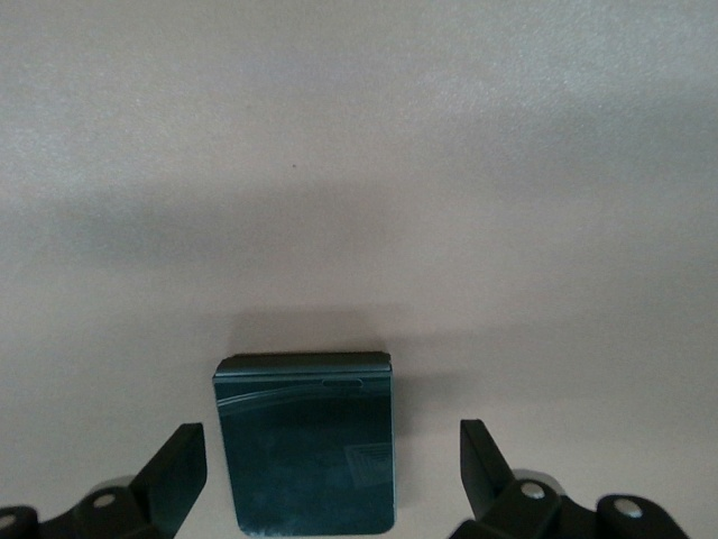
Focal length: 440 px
Query: pixel x=350, y=329 or pixel x=259, y=79 nearer to camera
Result: pixel x=259, y=79
Query: Estimate the camera's range to pixel x=199, y=265.
Result: about 17.1 cm
Query: Looking at this photo, what's the depth of pixel x=291, y=74?
Result: about 15.1 cm
Query: At what distance from the camera does pixel x=691, y=25 appear?
Result: about 14.5 cm
Query: 9.5 cm — is pixel x=700, y=309 closer than that to the camera?
Result: no
Query: the depth at pixel x=328, y=203?
Result: about 16.4 cm
